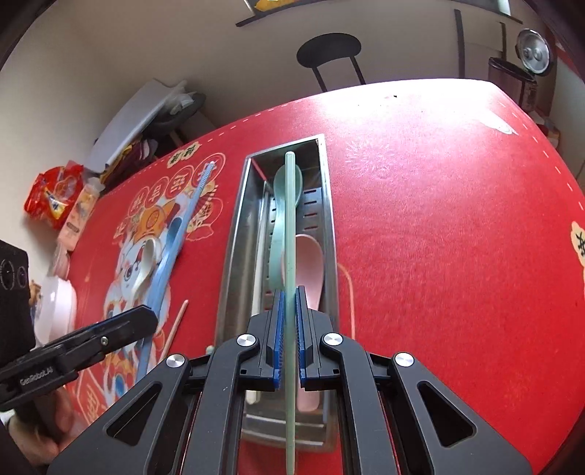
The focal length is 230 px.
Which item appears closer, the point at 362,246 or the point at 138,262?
the point at 362,246

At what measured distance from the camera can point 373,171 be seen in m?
0.229

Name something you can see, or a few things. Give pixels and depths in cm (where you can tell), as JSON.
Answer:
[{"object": "pale green chopstick", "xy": [289, 227], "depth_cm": 12.9}, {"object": "pink spoon", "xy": [310, 263], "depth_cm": 18.8}, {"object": "steel utensil tray", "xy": [234, 234], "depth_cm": 20.4}, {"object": "mint spoon", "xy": [279, 205]}]

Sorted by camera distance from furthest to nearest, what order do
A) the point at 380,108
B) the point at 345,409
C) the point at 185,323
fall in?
the point at 380,108
the point at 185,323
the point at 345,409

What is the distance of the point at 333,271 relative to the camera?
0.498ft

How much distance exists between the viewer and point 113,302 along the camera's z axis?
30.4 cm

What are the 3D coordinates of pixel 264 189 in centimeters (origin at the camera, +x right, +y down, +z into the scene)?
(-2.8, -6.5, 26.5)

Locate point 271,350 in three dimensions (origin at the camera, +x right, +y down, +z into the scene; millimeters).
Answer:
(-6, 38, 74)

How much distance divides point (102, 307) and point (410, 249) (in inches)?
19.74

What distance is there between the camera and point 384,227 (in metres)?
0.196

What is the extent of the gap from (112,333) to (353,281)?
18.3 centimetres

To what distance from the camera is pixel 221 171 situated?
337mm

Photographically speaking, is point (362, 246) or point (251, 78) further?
point (251, 78)

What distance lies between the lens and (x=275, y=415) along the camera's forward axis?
0.486ft

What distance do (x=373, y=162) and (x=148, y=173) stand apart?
52.7cm

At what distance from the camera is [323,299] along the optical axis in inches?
7.09

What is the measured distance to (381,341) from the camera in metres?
0.153

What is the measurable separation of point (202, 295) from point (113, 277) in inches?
10.23
